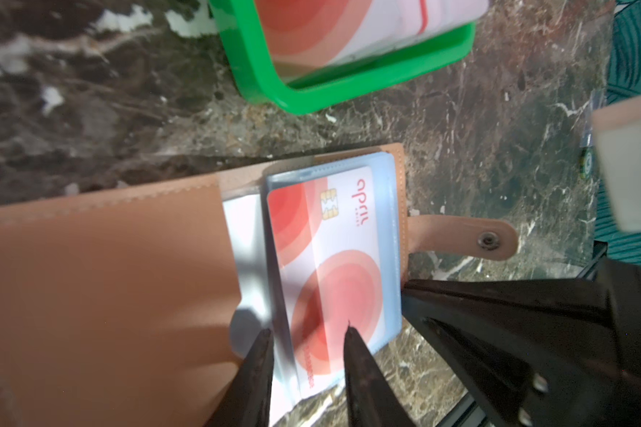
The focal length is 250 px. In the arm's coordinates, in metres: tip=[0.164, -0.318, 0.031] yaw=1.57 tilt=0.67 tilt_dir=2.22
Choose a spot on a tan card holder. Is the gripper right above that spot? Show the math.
Tan card holder: pixel (103, 292)
Where the gripper would land: (294, 329)
Error right in the image ≈ -0.062 m
Error up in the image ≈ 0.026 m
Image right, in the arm's axes = (cos(yaw), sin(yaw)) = (cos(1.57), sin(1.57)) = (0.001, 1.000)
Image up, in the arm's axes = (-sin(yaw), cos(yaw)) = (-1.000, 0.001)
Move = error right · image right + error up · image up = -0.062 · (0.001, 1.000) + 0.026 · (-1.000, 0.001) = (-0.026, -0.062) m
Target = tip + move = (0.164, -0.318) + (-0.026, -0.062) = (0.138, -0.380) m
Length of the move = √((-0.026)² + (-0.062)²) = 0.067 m
Lined up (within 0.02 m)? 0.067 ≥ 0.02, so no
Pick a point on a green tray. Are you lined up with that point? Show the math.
Green tray: pixel (268, 86)
Where the gripper would land: (294, 329)
Error right in the image ≈ -0.024 m
Error up in the image ≈ 0.078 m
Image right, in the arm's axes = (cos(yaw), sin(yaw)) = (cos(1.57), sin(1.57)) = (0.001, 1.000)
Image up, in the arm's axes = (-sin(yaw), cos(yaw)) = (-1.000, 0.001)
Move = error right · image right + error up · image up = -0.024 · (0.001, 1.000) + 0.078 · (-1.000, 0.001) = (-0.078, -0.024) m
Target = tip + move = (0.164, -0.318) + (-0.078, -0.024) = (0.086, -0.342) m
Length of the move = √((-0.078)² + (-0.024)²) = 0.082 m
Lined up (within 0.02 m)? 0.082 ≥ 0.02, so no
